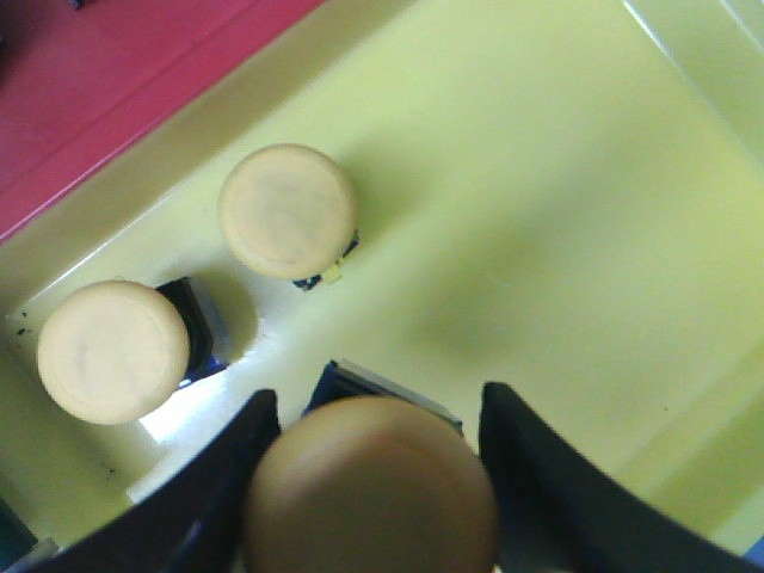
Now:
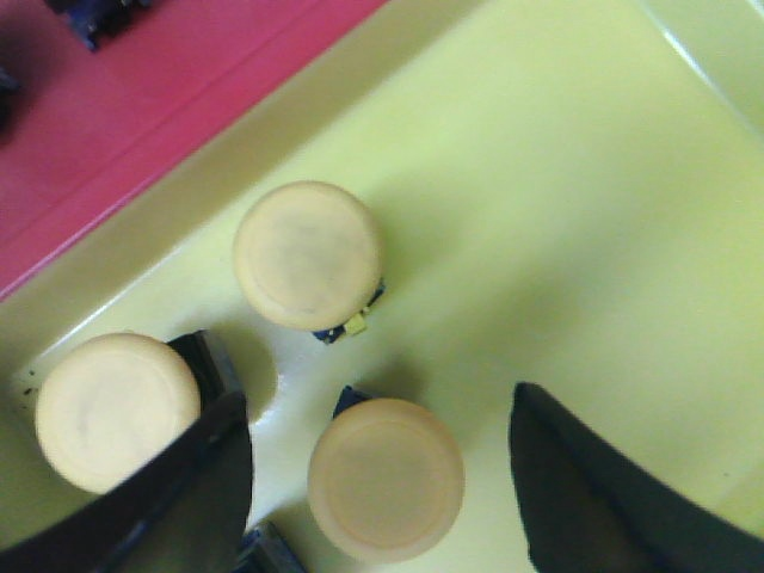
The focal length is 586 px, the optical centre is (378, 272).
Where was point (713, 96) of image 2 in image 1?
[674, 58]
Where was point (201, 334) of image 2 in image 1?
[187, 280]
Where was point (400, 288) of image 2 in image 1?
[374, 239]
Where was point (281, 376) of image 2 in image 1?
[261, 319]
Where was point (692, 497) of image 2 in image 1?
[632, 428]
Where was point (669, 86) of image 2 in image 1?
[633, 48]
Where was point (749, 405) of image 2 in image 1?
[688, 348]
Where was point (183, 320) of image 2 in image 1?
[169, 267]
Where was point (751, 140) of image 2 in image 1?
[707, 102]
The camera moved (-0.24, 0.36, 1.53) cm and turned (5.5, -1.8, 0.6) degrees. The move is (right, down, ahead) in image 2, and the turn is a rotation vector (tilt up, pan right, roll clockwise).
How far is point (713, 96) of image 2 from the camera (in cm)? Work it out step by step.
In image 1: (674, 58)
Lens distortion: small
Without the rotation = (674, 58) rotated by (-5.5, 1.8, -0.6) degrees = (686, 114)
Shift in x = 686 − 713 = -27 px
Pixels from centre = 686 − 378 = 308 px
Depth = (focal length × move right − pixels from centre × move ahead) / shift = (586 × (-0.24) − 308 × 1.53) / (-27) = (-140.64 − 471.24) / (-27) = -611.88 / (-27) = 22.7 cm
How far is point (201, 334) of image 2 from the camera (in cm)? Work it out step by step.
In image 1: (187, 280)
Lens distortion: small
Without the rotation = (187, 280) rotated by (-5.5, 1.8, -0.6) degrees = (206, 338)
Shift in x = 206 − 201 = 5 px, too small to triangulate
Depth ≈ 19.8 cm
